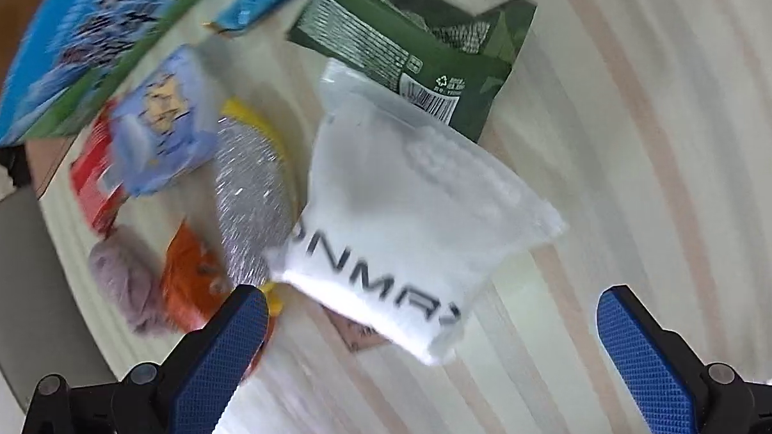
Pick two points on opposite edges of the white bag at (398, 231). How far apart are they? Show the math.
Actual span ≈ 11.1 cm
Edges: (350, 318), (455, 131)
Span in pixels = √((455 − 350)² + (318 − 131)²) = 214 px
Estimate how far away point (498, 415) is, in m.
0.239
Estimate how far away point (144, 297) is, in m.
0.259
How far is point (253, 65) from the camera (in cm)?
24.5
